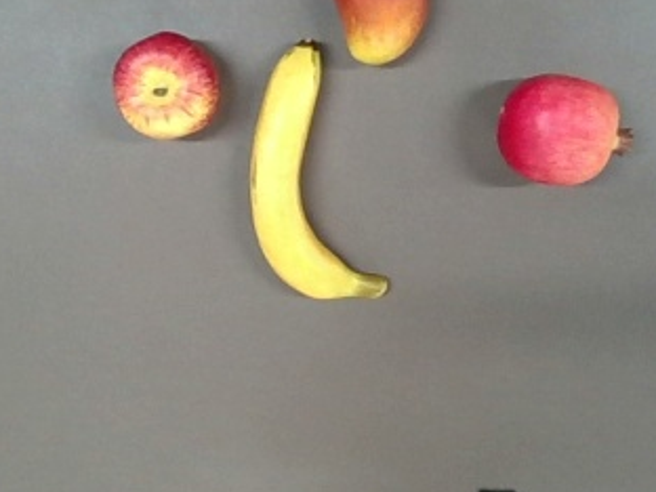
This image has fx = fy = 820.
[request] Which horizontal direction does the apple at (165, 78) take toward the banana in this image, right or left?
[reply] right
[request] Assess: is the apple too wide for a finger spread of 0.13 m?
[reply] No.
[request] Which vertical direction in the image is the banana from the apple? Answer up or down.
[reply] down
